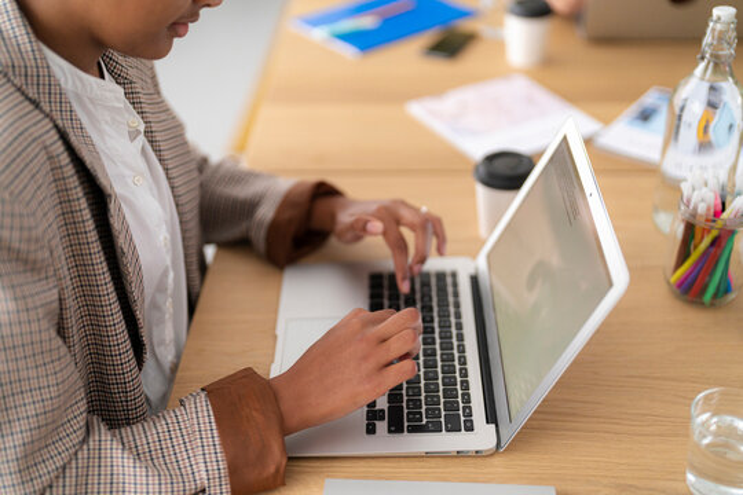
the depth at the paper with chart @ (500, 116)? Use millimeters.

approximately 1943 mm

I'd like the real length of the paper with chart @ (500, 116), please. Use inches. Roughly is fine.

approximately 12 in

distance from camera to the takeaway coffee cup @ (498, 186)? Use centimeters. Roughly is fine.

approximately 162 cm

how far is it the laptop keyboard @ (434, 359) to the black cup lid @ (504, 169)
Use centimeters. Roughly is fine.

approximately 31 cm

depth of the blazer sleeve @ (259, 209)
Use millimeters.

approximately 1683 mm

